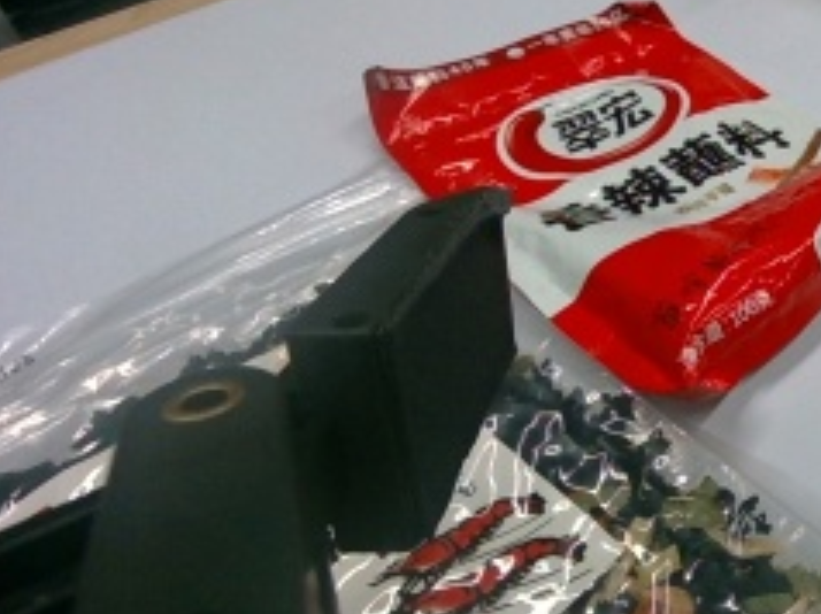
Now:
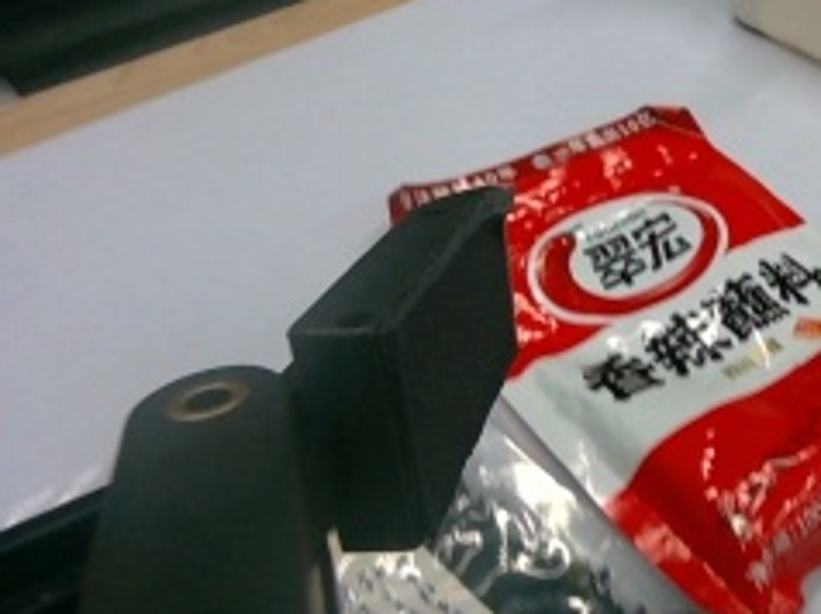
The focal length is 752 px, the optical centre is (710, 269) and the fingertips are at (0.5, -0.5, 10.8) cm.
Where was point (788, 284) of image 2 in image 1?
[745, 141]
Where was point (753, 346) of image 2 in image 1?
[706, 190]
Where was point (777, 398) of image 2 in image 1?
[722, 224]
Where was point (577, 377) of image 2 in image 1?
[535, 217]
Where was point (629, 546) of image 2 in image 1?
[569, 342]
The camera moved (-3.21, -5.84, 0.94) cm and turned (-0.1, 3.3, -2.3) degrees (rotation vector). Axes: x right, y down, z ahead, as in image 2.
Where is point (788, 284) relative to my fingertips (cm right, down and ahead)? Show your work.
Same point in image 1: (745, 141)
Lens distortion: small
With the camera's turn undone = (745, 141) rotated by (0.1, -3.3, 2.3) degrees = (707, 140)
Disparity in y = 140 - 284 = -144 px
Pixels from centre = 140 - 269 = -129 px
Depth = (focal length * move down - pixels from centre * move ahead) / disparity = (752 * (-5.84) - (-129) * 0.94) / (-144) = (-4391.68 - (-121.26)) / (-144) = -4270.42 / (-144) = 29.7 cm
Right of the camera = (x - centre x) * depth / focal length = (788 - 710) * 29.7 / 752 = 3.1 cm
Down from the camera = (y - centre y) * depth / focal length = (284 - 269) * 29.7 / 752 = 0.6 cm
From the fingertips = (right, down, depth) - fingertips = (3.1, 0.6, 29.7) - (0.5, -0.5, 10.8) = (2.6, 1.1, 18.9) cm
Between the fingers? no
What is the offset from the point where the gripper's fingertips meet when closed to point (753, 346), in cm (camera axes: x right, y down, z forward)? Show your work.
Same point in image 1: (706, 190)
Lens distortion: small
With the camera's turn undone = (706, 190) rotated by (0.1, -3.3, 2.3) degrees = (666, 188)
Disparity in y = 188 - 346 = -158 px
Pixels from centre = 188 - 269 = -81 px
Depth = (focal length * move down - pixels from centre * move ahead) / disparity = (752 * (-5.84) - (-81) * 0.94) / (-158) = (-4391.68 - (-76.14)) / (-158) = -4315.54 / (-158) = 27.3 cm
Right of the camera = (x - centre x) * depth / focal length = (753 - 710) * 27.3 / 752 = 1.6 cm
Down from the camera = (y - centre y) * depth / focal length = (346 - 269) * 27.3 / 752 = 2.8 cm
From the fingertips = (right, down, depth) - fingertips = (1.6, 2.8, 27.3) - (0.5, -0.5, 10.8) = (1.1, 3.3, 16.5) cm
Between the fingers? no
